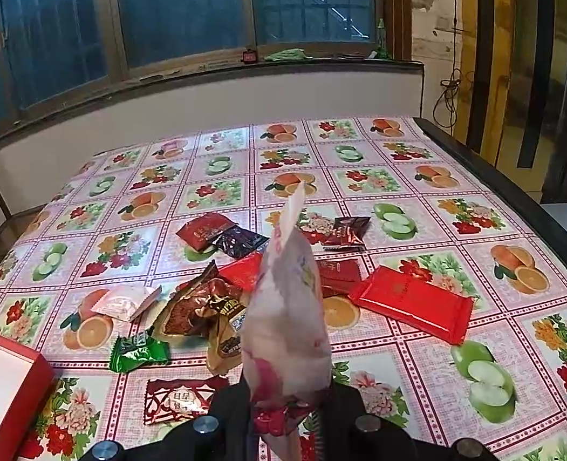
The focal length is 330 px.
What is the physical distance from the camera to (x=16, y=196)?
1367 millimetres

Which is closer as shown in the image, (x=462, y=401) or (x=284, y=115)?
(x=462, y=401)

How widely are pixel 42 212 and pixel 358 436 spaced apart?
68.9 centimetres

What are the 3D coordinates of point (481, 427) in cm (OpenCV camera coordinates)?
(14.8, 14.1, 18.1)

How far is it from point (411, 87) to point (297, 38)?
0.591m

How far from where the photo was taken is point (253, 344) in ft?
0.256

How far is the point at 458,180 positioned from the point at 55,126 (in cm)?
162.9

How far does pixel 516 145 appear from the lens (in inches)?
48.54

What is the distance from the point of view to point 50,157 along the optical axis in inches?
52.03

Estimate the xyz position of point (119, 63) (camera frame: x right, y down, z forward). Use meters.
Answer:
(-0.755, -0.806, 1.278)

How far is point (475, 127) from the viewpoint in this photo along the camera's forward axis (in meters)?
1.383

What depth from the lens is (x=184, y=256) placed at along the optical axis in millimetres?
387

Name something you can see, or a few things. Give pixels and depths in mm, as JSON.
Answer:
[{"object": "flat red packet", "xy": [413, 302], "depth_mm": 284}, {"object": "pale pink snack pouch", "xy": [286, 320], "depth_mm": 76}]

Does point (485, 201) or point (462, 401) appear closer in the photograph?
point (462, 401)

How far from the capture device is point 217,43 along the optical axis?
4.367 ft

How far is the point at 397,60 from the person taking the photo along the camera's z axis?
133.1 cm

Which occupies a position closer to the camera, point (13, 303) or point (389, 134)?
point (13, 303)

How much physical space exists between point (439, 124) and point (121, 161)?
4.833 feet
